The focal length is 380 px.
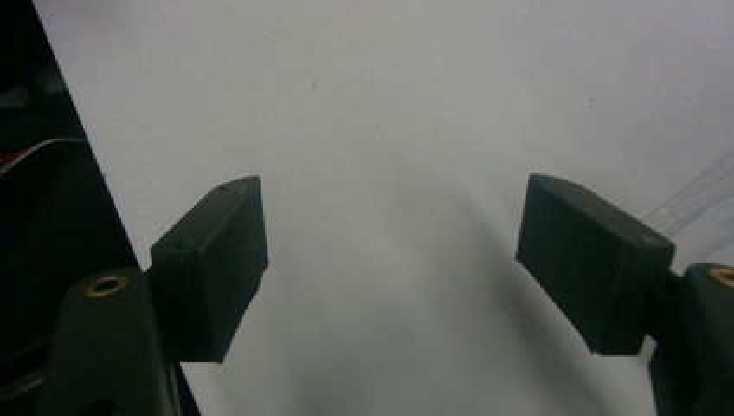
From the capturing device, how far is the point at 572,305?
8.4 cm

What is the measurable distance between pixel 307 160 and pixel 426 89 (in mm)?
58

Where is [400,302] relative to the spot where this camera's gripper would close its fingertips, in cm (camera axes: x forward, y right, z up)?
(2.2, 0.3, -2.7)

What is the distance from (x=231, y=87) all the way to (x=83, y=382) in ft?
0.525

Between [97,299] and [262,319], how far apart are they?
0.087m

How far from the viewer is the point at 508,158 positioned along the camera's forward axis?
0.137 metres

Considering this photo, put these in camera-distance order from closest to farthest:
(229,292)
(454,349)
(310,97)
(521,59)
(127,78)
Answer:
(229,292), (454,349), (521,59), (310,97), (127,78)

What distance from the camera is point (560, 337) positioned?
0.117 metres

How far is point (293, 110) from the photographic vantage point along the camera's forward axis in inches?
6.69

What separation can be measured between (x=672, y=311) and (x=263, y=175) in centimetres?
14.4

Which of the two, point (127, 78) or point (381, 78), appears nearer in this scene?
point (381, 78)

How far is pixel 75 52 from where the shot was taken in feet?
0.744

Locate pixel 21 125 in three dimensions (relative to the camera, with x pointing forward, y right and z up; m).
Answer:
(0.256, -0.236, 0.056)

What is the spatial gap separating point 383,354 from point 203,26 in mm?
189

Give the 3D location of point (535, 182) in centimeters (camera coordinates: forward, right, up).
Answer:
(9.6, 4.3, 0.6)

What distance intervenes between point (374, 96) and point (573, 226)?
0.335ft

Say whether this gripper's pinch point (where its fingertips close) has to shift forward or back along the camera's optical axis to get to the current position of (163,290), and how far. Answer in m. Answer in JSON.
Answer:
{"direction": "back", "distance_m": 0.041}

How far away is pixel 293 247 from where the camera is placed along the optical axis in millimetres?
152

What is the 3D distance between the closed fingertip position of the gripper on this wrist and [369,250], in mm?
32

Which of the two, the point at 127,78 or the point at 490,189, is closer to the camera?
the point at 490,189

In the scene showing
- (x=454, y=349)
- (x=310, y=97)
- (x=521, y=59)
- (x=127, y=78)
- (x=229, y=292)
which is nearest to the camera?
(x=229, y=292)

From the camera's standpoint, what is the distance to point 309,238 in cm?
15.1

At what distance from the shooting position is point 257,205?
0.099 meters

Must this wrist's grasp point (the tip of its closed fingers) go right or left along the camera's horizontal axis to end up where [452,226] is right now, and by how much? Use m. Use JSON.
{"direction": "right", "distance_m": 0.022}

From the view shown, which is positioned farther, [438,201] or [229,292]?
[438,201]

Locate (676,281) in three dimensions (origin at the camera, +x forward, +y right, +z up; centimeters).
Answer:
(6.9, 5.8, -1.4)

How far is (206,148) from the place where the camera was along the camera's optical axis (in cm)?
17.8
